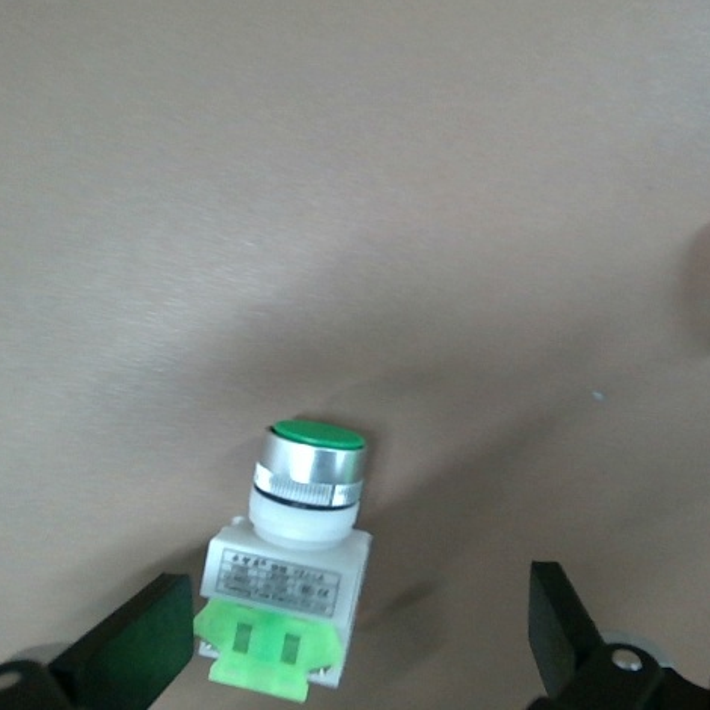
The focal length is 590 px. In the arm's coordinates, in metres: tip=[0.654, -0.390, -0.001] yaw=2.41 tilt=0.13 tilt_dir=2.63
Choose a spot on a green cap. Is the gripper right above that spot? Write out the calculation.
Green cap: pixel (317, 434)
Going straight down, the gripper lands at: (360, 575)
Offset right in the image ≈ -0.011 m
Offset up in the image ≈ 0.042 m
Image right, in the arm's axes = (cos(yaw), sin(yaw)) = (cos(2.41), sin(2.41)) = (-0.744, 0.668)
Image up, in the arm's axes = (-sin(yaw), cos(yaw)) = (-0.668, -0.744)
Move = offset right * image right + offset up * image up = -0.011 * (-0.744, 0.668) + 0.042 * (-0.668, -0.744) = (-0.020, -0.039) m
New position = tip + move = (0.654, -0.390) + (-0.020, -0.039) = (0.634, -0.429) m
Distance to move = sqrt((-0.020)^2 + (-0.039)^2) = 0.044 m
Lined up (within 0.02 m)? 0.044 >= 0.02, so no
